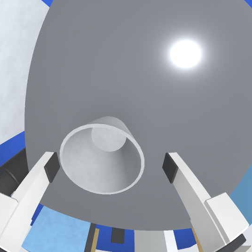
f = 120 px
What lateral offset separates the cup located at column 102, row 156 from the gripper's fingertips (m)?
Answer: Left 0.013 m.
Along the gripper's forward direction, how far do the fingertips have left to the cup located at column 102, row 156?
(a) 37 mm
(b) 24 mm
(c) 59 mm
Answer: c
